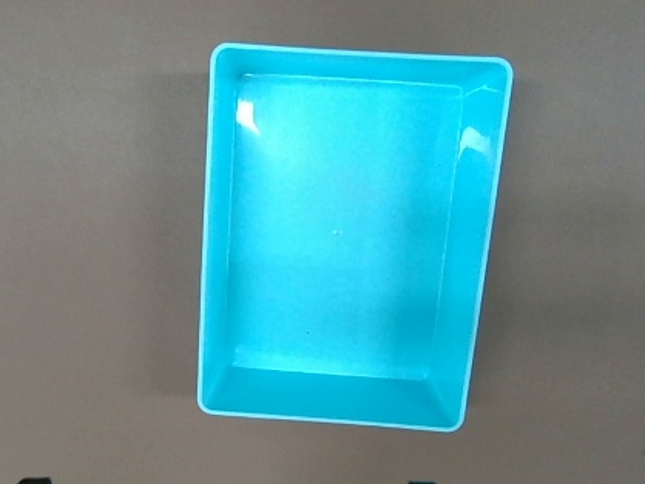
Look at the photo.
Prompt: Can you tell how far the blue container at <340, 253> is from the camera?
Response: roughly 617 mm

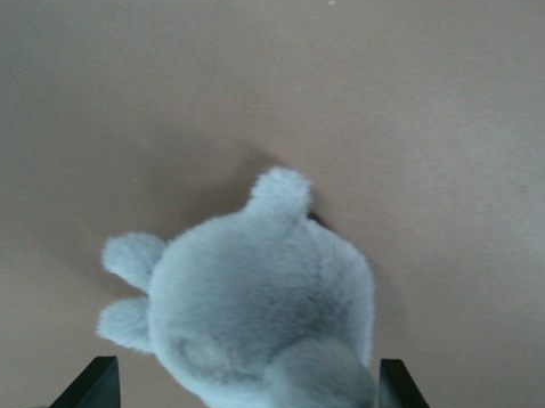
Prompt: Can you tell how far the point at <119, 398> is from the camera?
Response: roughly 151 mm

